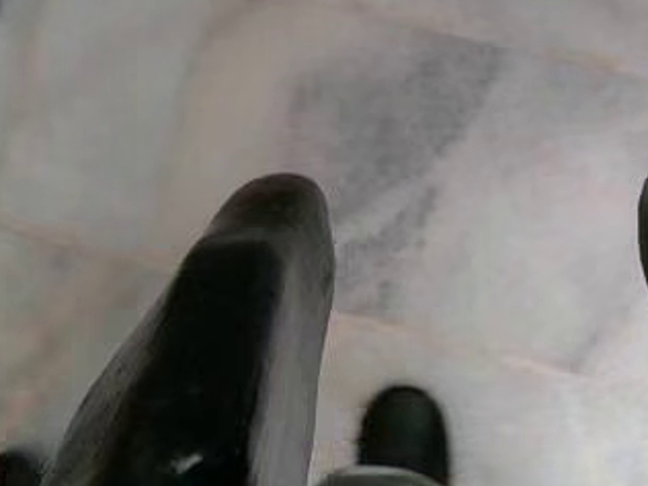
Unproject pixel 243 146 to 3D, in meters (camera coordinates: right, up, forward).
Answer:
(-0.066, 0.081, 0.698)

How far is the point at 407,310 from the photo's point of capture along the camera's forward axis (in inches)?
26.16

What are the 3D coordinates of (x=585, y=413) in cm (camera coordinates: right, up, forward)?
(20.2, -13.0, 64.0)

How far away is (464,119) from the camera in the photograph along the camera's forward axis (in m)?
0.676

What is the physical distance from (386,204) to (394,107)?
0.268 ft

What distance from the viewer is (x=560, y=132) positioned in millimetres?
664

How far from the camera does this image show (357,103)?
68.9cm

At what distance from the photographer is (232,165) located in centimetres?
69.7

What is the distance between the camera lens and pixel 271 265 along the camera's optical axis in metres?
0.073

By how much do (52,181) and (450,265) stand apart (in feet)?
1.117

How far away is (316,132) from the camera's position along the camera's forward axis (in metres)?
0.691

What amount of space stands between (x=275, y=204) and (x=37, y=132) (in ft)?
2.261

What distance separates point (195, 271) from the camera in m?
0.074

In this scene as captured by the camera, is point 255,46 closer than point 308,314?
No

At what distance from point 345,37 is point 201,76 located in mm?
128

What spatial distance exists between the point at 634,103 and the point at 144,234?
419 mm

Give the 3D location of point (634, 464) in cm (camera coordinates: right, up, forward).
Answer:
(23.6, -16.7, 63.2)

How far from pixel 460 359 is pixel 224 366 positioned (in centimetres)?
60.8

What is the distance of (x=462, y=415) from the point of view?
2.137 feet

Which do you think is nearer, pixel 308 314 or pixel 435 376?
pixel 308 314
